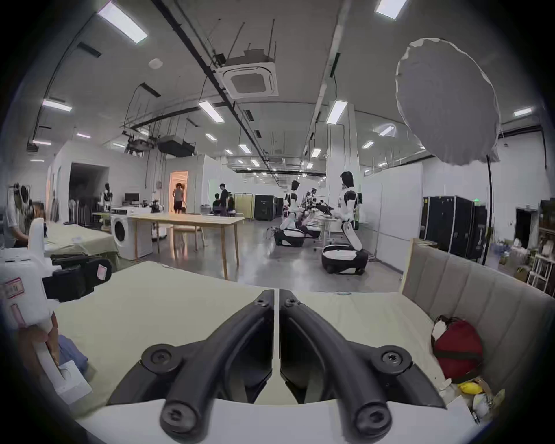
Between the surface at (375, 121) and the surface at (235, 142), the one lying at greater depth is the surface at (235, 142).
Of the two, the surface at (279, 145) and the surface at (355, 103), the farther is the surface at (279, 145).
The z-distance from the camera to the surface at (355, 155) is 5.22 m.
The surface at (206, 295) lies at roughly 0.80 m from the camera.
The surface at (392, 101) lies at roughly 3.80 m from the camera.
